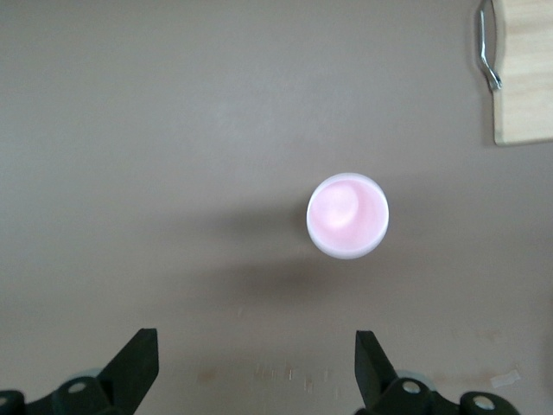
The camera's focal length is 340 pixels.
<question>Relative to the gripper, how far over to the left or right is the pink cup?</question>
<answer>For the fingers to line up with the pink cup, the hand should shift 8.9 cm to the right.</answer>
<question>Relative to the gripper, how far over to the left or right is the wooden cutting board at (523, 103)?</question>
<answer>For the fingers to line up with the wooden cutting board, the hand should shift 28.2 cm to the right.</answer>
<question>Would the gripper still be short of the pink cup after advancing 10 cm in the direction it points? Write 1 for yes and 0 for no.</question>
<answer>1</answer>
